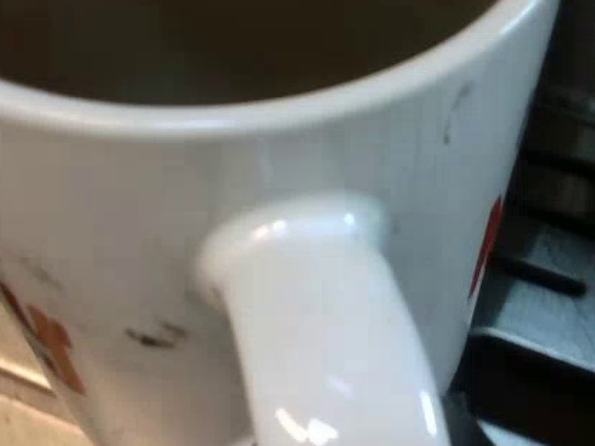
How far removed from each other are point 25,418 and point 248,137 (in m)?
0.127

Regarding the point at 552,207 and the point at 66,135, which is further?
the point at 552,207

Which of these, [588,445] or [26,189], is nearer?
[26,189]

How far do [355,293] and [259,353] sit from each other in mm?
11

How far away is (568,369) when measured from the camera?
0.601ft

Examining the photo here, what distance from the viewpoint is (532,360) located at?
0.186m

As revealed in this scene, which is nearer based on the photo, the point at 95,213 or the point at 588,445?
the point at 95,213

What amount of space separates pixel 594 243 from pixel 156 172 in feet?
0.473

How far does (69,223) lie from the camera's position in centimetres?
9.2

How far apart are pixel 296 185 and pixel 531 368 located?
0.120m

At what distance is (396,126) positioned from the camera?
0.285ft

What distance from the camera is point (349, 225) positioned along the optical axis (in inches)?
3.51

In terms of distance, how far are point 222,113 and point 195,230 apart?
14 mm

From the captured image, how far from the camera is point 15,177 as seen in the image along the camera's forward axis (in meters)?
0.089

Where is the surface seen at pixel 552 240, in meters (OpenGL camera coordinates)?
(0.060, -0.004, -0.203)

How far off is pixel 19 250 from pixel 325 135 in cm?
4.0

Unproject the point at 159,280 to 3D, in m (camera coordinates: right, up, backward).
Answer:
(-0.015, -0.006, -0.096)

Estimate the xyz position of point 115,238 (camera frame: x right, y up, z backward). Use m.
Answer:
(-0.019, -0.002, -0.091)

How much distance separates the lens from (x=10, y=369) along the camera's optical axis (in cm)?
19.2

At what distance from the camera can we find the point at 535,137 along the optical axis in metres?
0.220

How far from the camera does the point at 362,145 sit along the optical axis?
0.086 metres
